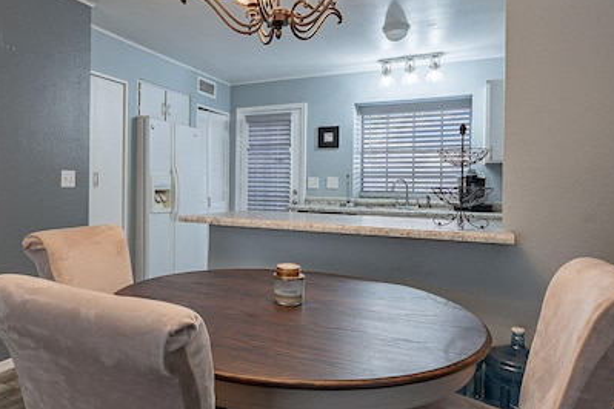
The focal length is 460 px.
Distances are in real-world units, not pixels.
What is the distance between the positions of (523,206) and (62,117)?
8.74 feet

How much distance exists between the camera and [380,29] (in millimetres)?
3729

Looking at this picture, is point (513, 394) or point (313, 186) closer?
point (513, 394)

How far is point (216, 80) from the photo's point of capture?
5.23m

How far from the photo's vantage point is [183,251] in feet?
14.5

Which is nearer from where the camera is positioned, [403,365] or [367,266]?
[403,365]

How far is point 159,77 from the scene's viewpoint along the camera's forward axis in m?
4.24

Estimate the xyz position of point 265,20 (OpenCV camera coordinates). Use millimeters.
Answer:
(-154, -662, 1638)

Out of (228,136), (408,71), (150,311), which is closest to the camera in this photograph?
(150,311)

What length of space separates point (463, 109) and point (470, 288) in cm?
288

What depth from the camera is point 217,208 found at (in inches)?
210

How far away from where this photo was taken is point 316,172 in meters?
5.25

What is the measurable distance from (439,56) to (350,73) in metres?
0.94

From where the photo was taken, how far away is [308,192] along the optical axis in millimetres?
5270

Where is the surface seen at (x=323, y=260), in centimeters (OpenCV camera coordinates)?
(8, 31, 268)

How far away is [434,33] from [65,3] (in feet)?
9.17

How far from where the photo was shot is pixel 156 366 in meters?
0.67

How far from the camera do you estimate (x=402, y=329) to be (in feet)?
4.42

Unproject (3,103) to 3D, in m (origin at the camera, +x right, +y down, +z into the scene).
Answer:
(-1.71, -0.57, 2.38)

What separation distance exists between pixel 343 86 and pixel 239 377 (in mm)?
4443

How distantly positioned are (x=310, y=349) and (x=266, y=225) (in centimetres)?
143

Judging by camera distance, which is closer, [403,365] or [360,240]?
[403,365]

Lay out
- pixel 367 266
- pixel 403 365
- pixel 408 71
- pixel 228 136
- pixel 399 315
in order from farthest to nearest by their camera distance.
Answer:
pixel 228 136 > pixel 408 71 > pixel 367 266 > pixel 399 315 > pixel 403 365
